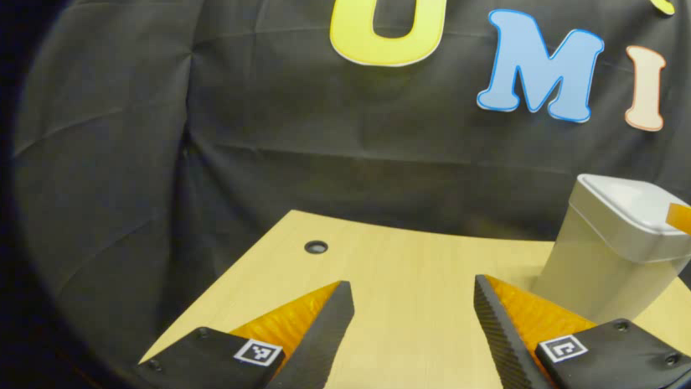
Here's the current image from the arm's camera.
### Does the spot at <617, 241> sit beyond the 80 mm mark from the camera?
yes

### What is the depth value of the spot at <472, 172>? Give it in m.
Estimated at 0.666 m.

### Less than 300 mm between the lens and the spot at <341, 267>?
no

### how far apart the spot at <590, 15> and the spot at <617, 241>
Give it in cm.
Straight line: 76.6 cm.

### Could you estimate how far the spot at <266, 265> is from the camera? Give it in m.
The depth is 0.562 m.

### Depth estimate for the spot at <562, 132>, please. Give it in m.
Around 0.545 m.

